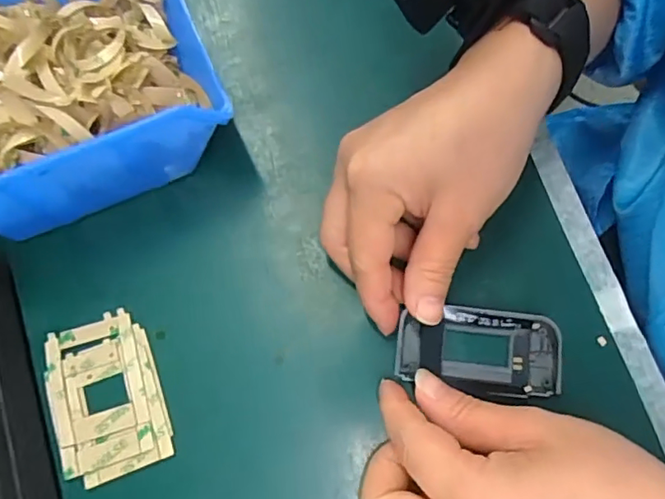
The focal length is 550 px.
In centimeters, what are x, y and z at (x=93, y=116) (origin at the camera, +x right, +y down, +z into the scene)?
(-10.6, -5.9, 25.2)

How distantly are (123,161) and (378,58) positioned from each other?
0.15m

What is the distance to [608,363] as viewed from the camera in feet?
0.82

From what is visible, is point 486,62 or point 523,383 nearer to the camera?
point 486,62

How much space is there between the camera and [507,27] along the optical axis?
0.740ft

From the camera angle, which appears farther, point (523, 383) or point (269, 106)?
point (269, 106)

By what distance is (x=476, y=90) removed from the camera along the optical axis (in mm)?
216

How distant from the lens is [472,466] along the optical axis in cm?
18.9

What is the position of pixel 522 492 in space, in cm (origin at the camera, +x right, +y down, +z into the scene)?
(6.3, 8.1, 17.8)

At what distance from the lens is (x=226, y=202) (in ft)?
0.98

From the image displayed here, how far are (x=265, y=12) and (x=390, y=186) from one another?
165 millimetres

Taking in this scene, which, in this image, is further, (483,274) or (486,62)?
(483,274)

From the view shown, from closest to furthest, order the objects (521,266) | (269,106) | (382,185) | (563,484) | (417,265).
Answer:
(563,484) → (382,185) → (417,265) → (521,266) → (269,106)

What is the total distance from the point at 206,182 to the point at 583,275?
20.0 cm

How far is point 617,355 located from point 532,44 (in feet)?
0.49

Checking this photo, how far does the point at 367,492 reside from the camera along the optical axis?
221 millimetres

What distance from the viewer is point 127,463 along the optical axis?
9.85 inches

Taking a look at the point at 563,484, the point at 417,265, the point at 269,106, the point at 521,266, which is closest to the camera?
the point at 563,484

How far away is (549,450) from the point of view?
0.615ft

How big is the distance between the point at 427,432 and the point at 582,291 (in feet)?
0.37

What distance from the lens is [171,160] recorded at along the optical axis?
0.27 metres

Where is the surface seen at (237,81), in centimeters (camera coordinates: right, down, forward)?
(-5.2, -9.2, 30.6)

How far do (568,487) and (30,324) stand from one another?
242mm
